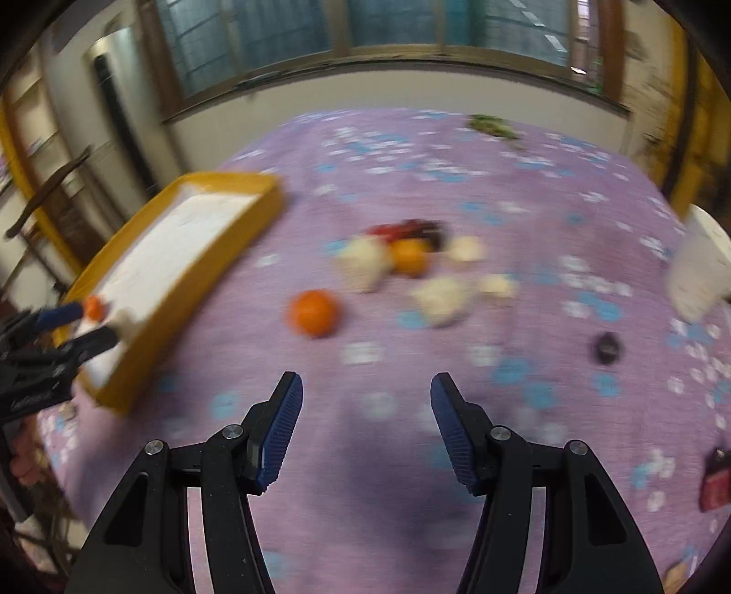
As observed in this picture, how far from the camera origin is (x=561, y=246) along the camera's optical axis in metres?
0.227

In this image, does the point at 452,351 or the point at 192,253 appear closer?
the point at 452,351

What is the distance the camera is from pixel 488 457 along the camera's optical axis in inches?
2.66

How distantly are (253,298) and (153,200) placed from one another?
0.290 meters

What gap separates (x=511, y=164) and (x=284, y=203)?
1.061ft

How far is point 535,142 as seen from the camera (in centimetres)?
39.5

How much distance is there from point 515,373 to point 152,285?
0.367 meters

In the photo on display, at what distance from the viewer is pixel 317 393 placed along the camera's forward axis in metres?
0.174

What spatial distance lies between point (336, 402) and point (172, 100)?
2.206 metres

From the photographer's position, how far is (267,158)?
0.436m

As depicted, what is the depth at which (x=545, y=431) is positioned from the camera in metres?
0.136

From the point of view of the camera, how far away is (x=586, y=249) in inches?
8.69

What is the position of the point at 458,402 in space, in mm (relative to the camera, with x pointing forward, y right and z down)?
(90, 33, 34)

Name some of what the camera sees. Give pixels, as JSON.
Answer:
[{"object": "small dark fruit", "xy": [605, 347]}]

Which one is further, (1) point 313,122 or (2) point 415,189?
(1) point 313,122

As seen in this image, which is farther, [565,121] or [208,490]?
[565,121]

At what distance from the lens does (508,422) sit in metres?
0.144

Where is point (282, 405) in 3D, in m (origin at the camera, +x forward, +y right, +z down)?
(0.091, -0.028, 0.035)
